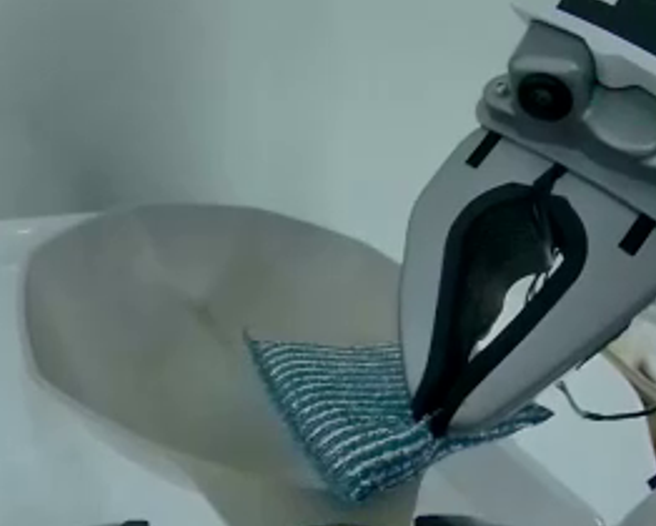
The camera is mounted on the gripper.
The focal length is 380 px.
depth reading for the spot at (291,412) (centimetres): 13.1
the spot at (376,33) depth value (centimetres): 63.4
nearest to cam (the spot at (166,294)|the spot at (78,194)): spot at (166,294)
the spot at (414,46) camera distance (centimetres): 70.1
the spot at (512,206) camera depth (centimetres): 14.0
distance from the spot at (78,194) to the spot at (291,412) (centimetres): 46.3
spatial distance the spot at (414,46) to the spot at (166,294) (centimetres): 66.0
